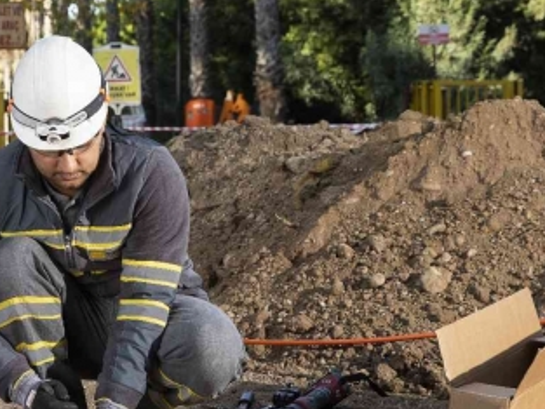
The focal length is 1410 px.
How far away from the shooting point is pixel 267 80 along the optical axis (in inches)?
1056

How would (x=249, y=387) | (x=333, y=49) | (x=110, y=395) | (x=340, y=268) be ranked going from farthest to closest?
(x=333, y=49), (x=340, y=268), (x=249, y=387), (x=110, y=395)

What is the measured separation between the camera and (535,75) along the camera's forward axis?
32.7m

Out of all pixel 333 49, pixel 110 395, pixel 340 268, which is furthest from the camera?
pixel 333 49

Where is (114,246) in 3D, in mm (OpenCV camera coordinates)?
(-479, 126, 4247)

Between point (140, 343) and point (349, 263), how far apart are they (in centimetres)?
352

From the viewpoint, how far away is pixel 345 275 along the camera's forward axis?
7483 millimetres

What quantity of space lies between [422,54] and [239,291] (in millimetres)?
23554

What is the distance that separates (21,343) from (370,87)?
1151 inches

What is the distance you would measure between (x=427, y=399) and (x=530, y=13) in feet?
86.8

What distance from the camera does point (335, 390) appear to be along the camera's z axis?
543 cm

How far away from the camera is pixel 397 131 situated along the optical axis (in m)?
8.96

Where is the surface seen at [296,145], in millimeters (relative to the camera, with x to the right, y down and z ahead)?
(193, -471, 11267)

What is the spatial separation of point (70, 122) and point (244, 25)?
112 ft

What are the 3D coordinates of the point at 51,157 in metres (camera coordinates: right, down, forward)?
(-0.65, -0.14, 4.11)

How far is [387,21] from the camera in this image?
3284 cm

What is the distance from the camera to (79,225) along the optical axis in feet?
13.9

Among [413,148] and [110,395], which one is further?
[413,148]

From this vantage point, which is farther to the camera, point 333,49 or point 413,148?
point 333,49

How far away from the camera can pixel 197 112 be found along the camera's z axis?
27.9 meters

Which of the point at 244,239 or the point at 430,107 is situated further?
the point at 430,107

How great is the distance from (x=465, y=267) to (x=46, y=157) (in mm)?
3620

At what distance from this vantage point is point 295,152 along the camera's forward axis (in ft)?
34.9
